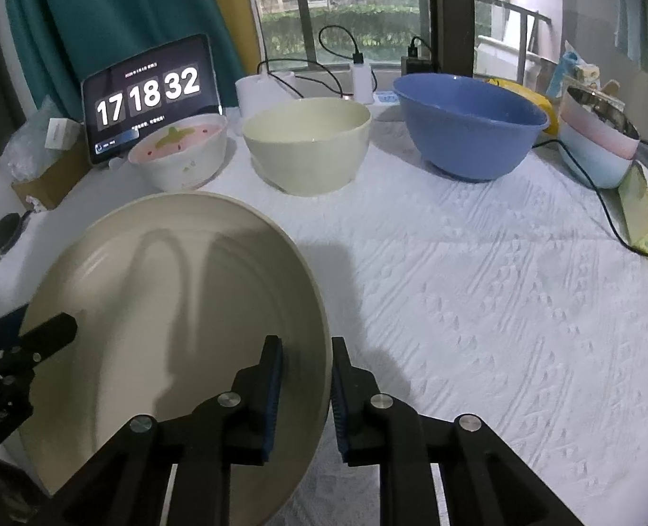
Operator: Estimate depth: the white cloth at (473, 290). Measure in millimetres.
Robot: Approximately 182 mm
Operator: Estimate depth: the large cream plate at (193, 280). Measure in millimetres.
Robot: Approximately 154 mm
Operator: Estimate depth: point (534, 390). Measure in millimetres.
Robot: Approximately 128 mm
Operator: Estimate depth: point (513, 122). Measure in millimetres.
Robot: Approximately 256 mm
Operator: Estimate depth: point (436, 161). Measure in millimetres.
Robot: Approximately 258 mm
